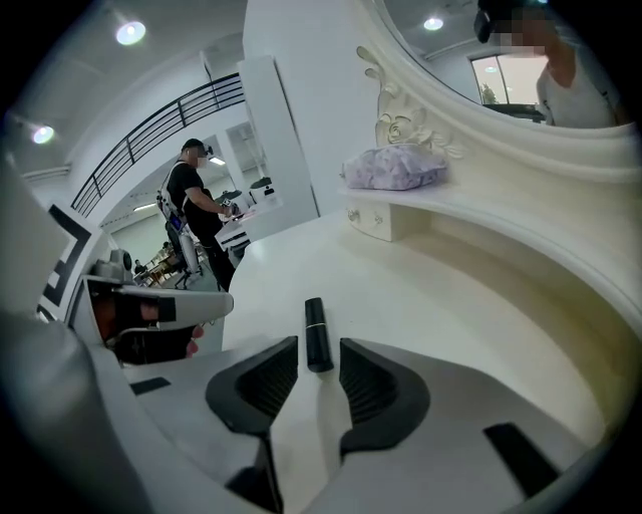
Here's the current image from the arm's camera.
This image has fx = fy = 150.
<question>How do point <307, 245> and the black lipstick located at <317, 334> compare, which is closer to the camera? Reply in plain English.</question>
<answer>Point <307, 245> and the black lipstick located at <317, 334> differ in depth, and the closer of them is the black lipstick located at <317, 334>.</answer>
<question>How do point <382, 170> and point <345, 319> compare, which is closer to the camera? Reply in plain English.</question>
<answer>Point <382, 170> and point <345, 319> differ in depth, and the closer of them is point <345, 319>.</answer>
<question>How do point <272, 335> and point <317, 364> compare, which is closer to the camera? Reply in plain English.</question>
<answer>Point <272, 335> and point <317, 364> differ in depth, and the closer of them is point <317, 364>.</answer>
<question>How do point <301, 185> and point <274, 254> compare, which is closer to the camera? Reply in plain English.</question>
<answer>Point <301, 185> and point <274, 254> differ in depth, and the closer of them is point <274, 254>.</answer>
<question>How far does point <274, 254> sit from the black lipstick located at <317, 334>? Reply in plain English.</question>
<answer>The vector from the black lipstick located at <317, 334> to point <274, 254> has a length of 9.8 inches.</answer>
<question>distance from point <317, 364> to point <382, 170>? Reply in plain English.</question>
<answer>distance from point <317, 364> to point <382, 170> is roughly 9.8 inches</answer>
